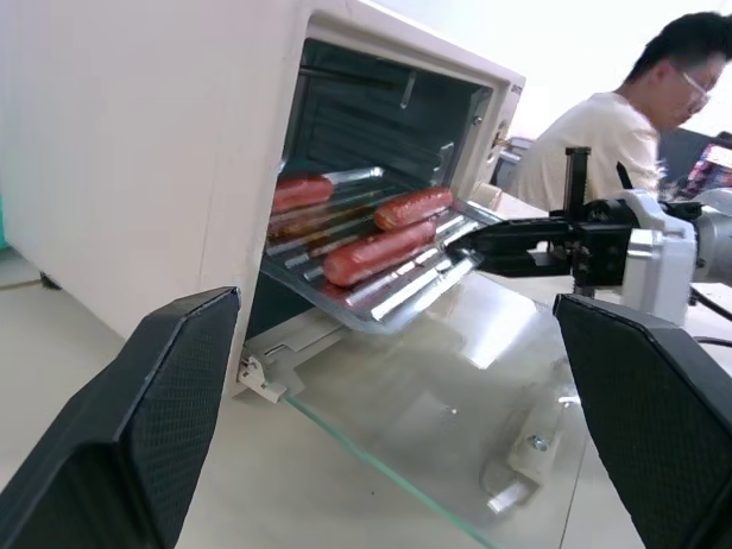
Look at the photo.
If I'm looking through this camera, how far away is the spot at x=685, y=458? roughly 2.5in
Any shallow silver sausage tray in view? Reply YES or NO. YES
How far is the spot at x=127, y=390 from me, looking through this camera? roughly 2.4in
